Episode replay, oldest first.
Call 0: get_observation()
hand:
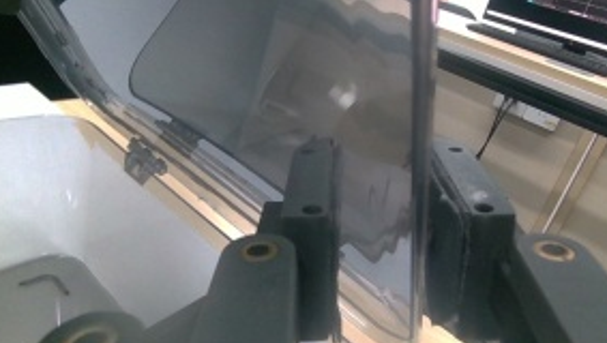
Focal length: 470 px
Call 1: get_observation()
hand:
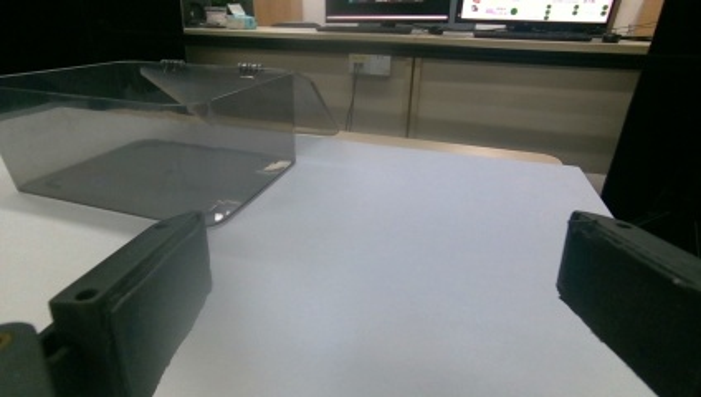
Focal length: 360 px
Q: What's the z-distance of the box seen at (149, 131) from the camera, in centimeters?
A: It's about 25.2 centimeters away.
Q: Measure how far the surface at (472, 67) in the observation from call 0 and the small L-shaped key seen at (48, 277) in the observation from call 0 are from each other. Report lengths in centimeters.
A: Looks like 82.9 centimeters.
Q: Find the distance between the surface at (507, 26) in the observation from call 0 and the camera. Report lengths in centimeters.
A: Around 149.9 centimeters.
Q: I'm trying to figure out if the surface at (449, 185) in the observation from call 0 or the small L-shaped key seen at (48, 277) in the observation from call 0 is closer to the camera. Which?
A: The surface at (449, 185) in the observation from call 0 is closer to the camera.
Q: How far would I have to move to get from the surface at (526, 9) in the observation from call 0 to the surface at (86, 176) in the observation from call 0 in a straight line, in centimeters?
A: Estimated: 153.9 centimeters.
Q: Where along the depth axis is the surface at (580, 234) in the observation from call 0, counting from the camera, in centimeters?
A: 120.9 centimeters.
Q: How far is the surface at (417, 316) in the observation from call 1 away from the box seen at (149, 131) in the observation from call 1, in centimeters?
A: I get 21.8 centimeters.
